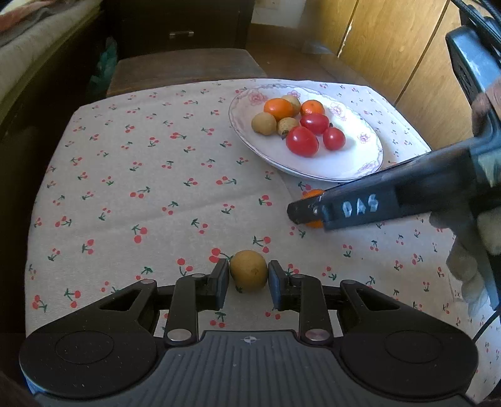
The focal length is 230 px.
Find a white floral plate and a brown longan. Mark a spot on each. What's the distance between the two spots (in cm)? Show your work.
White floral plate: at (360, 157), depth ≈ 25.2 cm
Brown longan: at (248, 274), depth ≈ 13.9 cm
Offset across the image ≈ 16.8 cm
Depth offset = 25.2 - 13.9 = 11.3 cm
Straight-line distance = sqrt(offset across the image^2 + depth offset^2) = sqrt(16.8^2 + 11.3^2) = 20.2 cm
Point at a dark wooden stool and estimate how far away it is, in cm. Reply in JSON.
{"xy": [184, 67], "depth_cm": 34.5}
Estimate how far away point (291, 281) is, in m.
0.107
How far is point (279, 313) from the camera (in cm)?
15.9
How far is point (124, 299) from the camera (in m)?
0.078
